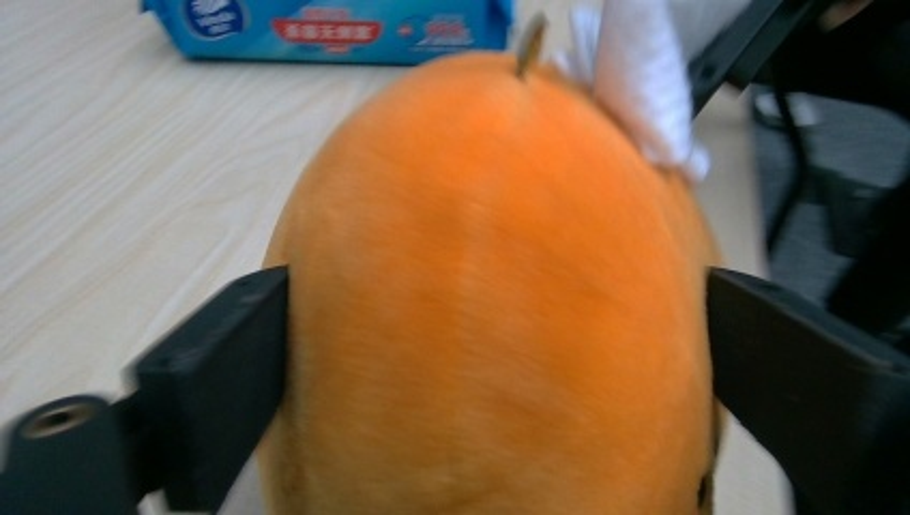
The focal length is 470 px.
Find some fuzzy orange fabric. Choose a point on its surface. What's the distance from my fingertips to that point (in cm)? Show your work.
Where the fingertips would meet: at (494, 288), depth ≈ 11.4 cm
Fuzzy orange fabric: at (496, 252), depth ≈ 7.4 cm
Forward = object depth - fingertip depth = 7.4 - 11.4 = -4.0 cm
Right of the fingertips ≈ -0.3 cm
Down from the fingertips ≈ -0.8 cm
Straight-line distance = sqrt(forward^2 + right^2 + down^2) = sqrt((-4.0)^2 + (-0.3)^2 + (-0.8)^2) = 4.1 cm
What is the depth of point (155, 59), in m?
0.282
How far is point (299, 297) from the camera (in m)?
0.083
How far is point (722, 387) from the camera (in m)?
0.089
